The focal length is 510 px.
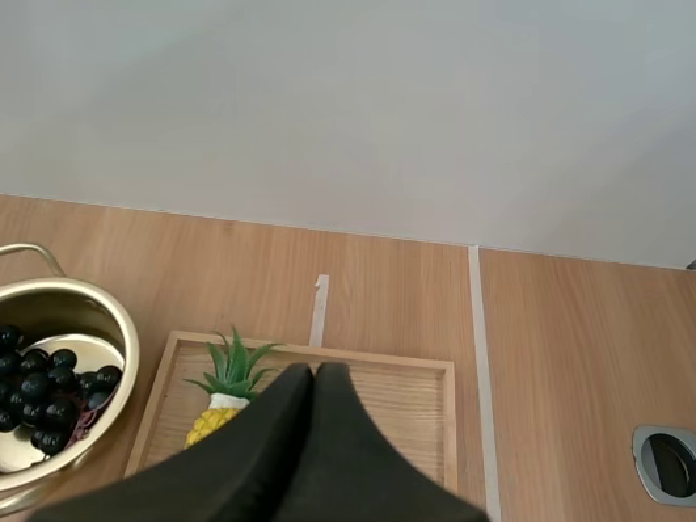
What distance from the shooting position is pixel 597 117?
41.1cm

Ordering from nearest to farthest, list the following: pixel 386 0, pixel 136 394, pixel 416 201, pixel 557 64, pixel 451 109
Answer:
pixel 386 0 < pixel 557 64 < pixel 451 109 < pixel 136 394 < pixel 416 201

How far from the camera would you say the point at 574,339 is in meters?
0.51

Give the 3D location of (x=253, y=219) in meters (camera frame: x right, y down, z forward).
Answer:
(-0.103, -0.046, 0.566)

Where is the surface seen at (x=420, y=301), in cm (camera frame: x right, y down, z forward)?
(7.5, 4.1, 52.7)

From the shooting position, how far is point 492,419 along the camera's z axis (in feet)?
1.52

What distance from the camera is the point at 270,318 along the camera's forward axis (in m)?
0.51

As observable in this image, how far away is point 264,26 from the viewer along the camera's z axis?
372 millimetres

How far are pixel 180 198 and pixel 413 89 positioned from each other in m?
0.28

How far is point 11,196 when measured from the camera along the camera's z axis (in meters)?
0.56

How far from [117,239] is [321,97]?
27.6 cm

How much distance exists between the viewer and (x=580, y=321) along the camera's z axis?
52.4 cm

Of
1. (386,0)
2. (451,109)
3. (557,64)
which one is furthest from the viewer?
(451,109)

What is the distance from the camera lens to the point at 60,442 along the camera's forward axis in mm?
387

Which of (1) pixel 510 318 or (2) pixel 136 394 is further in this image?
(1) pixel 510 318

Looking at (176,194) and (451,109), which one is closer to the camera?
(451,109)

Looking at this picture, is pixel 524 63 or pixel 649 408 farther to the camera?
pixel 649 408

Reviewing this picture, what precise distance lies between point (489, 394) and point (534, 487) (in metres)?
0.09

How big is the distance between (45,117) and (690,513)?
0.67 metres

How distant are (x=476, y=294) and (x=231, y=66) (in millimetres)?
326

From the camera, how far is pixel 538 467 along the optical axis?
0.44 m

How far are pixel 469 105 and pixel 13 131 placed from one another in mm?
420

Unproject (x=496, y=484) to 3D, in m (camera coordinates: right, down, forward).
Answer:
(0.127, 0.192, 0.433)
